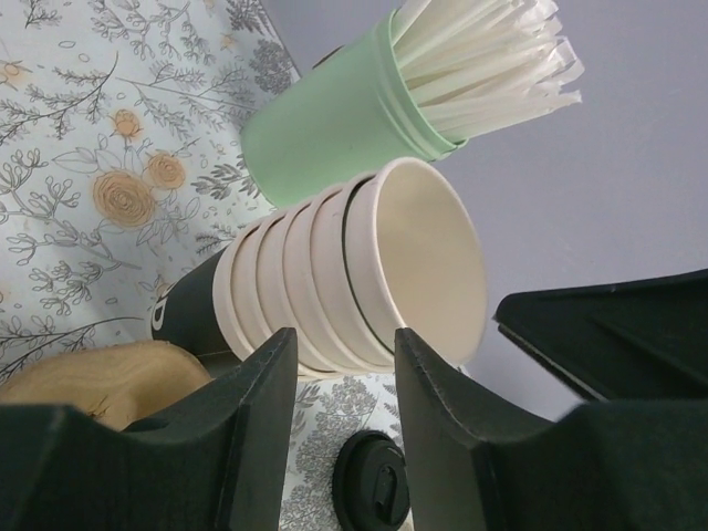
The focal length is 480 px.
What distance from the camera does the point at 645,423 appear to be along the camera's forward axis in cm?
3.3

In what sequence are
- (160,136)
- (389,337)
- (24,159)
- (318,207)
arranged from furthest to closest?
(160,136), (24,159), (318,207), (389,337)

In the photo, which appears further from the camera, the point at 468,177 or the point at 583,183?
the point at 468,177

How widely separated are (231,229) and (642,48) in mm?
383

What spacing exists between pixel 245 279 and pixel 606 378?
0.152 m

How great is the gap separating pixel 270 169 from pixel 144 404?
206 mm

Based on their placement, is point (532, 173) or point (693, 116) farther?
point (532, 173)

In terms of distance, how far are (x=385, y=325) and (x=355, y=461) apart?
0.248m

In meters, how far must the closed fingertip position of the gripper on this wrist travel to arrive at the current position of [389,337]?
0.030

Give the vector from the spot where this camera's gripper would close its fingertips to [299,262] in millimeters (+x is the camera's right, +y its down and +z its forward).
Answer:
(-20, -21, 41)

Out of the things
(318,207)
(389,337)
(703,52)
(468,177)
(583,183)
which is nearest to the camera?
(389,337)

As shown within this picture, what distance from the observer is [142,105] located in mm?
335

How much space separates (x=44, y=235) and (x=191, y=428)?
25.1 centimetres

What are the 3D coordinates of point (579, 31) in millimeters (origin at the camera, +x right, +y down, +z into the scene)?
(202, -210, 425)

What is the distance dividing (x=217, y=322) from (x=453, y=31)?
9.79 inches

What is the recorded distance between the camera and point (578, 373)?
0.576 feet

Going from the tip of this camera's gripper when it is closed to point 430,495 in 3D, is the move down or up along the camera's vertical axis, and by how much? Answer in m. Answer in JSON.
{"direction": "down", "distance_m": 0.020}

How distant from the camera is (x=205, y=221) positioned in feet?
1.146

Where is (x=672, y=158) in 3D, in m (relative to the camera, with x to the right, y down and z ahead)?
(0.296, -0.099, 0.440)

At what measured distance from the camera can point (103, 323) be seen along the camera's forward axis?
0.906ft

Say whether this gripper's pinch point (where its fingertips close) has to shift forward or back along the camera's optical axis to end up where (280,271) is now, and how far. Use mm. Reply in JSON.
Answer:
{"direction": "forward", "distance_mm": 48}

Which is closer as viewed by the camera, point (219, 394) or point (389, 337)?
point (219, 394)

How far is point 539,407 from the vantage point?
63.5 centimetres

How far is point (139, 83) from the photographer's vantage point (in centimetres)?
33.9

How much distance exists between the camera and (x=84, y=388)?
210 millimetres

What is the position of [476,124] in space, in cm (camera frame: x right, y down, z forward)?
(8.9, -10.3, 34.7)

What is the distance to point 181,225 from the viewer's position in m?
0.334
